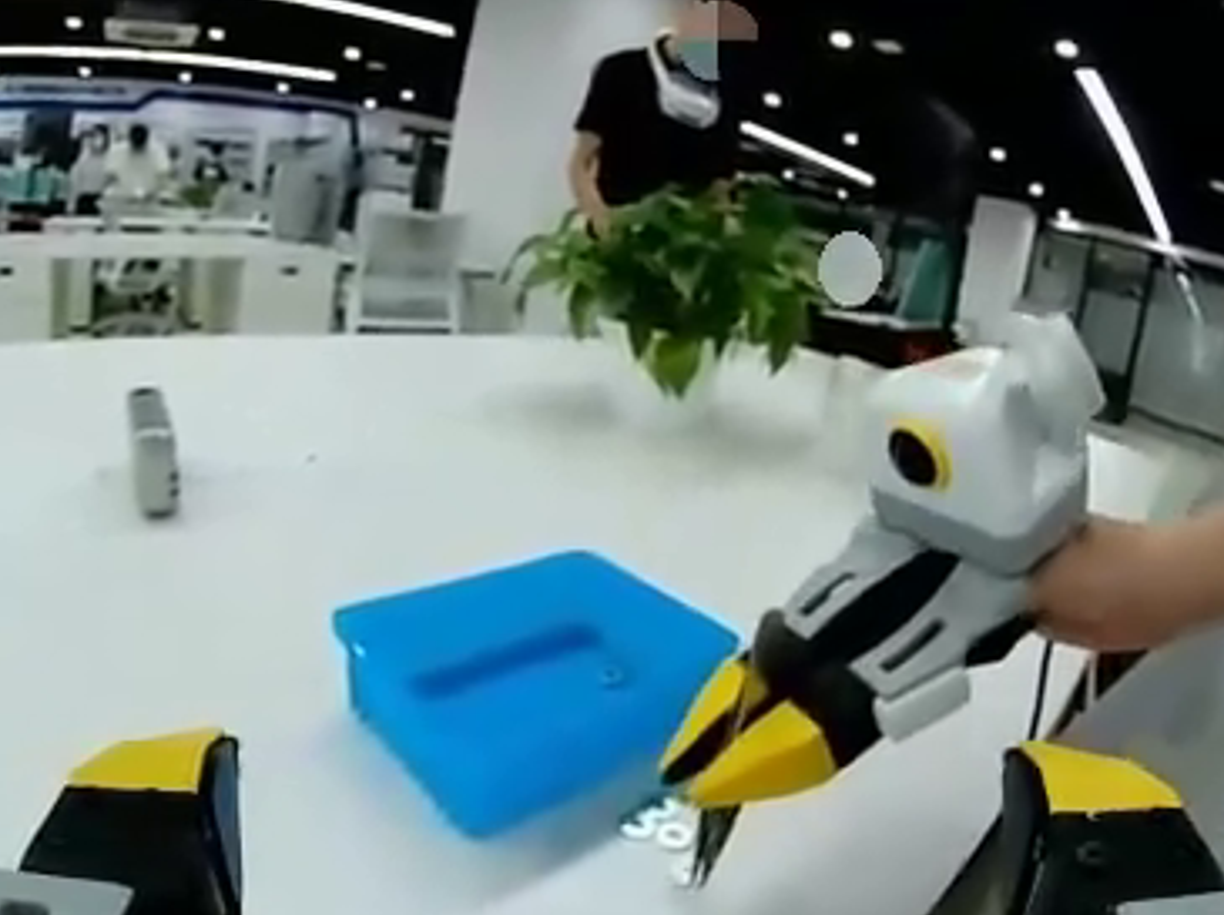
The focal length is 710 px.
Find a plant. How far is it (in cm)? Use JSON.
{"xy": [705, 273], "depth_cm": 78.3}
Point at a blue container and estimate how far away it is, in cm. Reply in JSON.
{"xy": [528, 682], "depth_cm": 35.3}
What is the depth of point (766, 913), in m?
0.225
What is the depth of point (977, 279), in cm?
523.1
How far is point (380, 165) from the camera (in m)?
5.380
